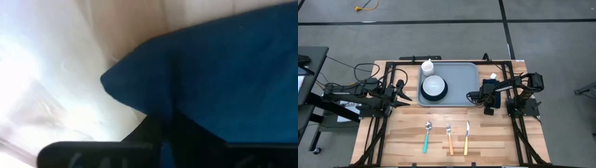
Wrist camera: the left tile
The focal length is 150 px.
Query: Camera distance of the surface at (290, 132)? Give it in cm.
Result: Approximately 11.7 centimetres.
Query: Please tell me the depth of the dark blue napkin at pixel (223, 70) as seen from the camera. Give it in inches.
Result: Approximately 3.2 inches.
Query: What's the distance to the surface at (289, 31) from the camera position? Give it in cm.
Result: Approximately 6.5 centimetres.
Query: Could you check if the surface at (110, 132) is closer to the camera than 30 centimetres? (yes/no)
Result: Yes.
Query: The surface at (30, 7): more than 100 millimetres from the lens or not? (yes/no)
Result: No.
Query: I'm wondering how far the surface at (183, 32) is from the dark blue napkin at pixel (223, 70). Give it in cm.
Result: Approximately 3.3 centimetres.
